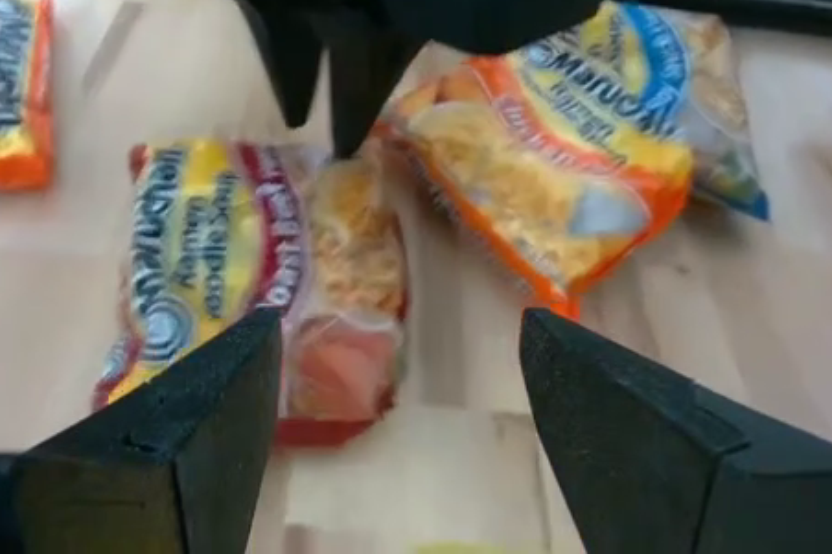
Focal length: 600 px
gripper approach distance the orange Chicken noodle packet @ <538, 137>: 16.0 cm
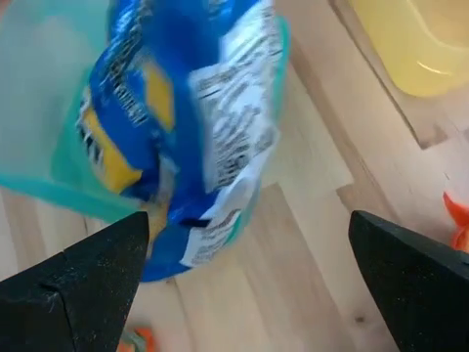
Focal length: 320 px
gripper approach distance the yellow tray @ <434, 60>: 6.3 cm
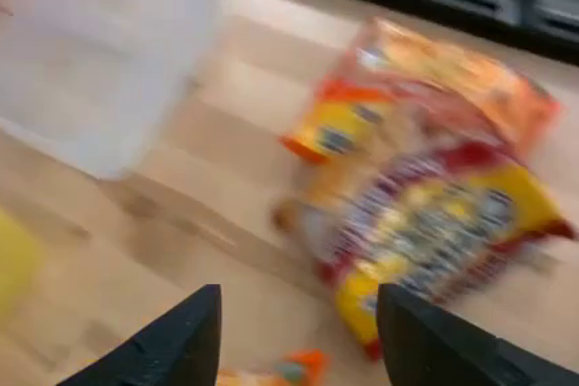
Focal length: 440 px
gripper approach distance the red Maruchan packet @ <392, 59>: 17.5 cm
